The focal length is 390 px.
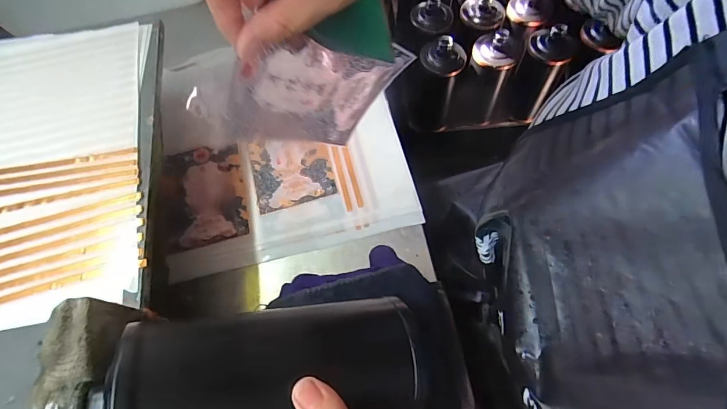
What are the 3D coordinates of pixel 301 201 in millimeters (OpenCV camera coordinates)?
(-75, -4, 471)

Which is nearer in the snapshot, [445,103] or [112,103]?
[112,103]

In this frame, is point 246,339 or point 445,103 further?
point 445,103

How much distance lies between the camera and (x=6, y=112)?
39.2 cm

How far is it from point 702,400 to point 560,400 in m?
0.077

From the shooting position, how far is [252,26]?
8.02 inches

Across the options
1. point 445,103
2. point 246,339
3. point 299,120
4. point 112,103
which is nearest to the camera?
point 246,339

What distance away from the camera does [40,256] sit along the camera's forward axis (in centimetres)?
32.1

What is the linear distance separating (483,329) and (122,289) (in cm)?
32.9

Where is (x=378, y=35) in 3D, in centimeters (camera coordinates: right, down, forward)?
(0.9, -10.2, 23.8)

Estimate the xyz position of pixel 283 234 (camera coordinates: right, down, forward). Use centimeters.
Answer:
(-9.3, 3.5, 45.7)

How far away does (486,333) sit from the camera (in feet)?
1.300

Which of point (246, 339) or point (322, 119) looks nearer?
point (246, 339)

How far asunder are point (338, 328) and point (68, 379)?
150 mm

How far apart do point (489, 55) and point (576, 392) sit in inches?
24.61

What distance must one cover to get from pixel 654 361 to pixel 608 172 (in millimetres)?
94

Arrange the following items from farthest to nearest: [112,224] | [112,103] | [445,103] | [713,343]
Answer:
[445,103], [112,103], [112,224], [713,343]

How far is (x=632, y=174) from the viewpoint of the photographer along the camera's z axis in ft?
0.651

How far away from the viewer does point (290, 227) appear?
0.460 m

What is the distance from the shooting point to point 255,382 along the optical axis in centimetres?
22.7

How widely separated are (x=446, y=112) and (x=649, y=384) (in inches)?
29.80

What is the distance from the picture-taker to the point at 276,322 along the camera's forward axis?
0.808ft

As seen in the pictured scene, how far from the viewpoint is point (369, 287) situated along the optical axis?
31.3cm
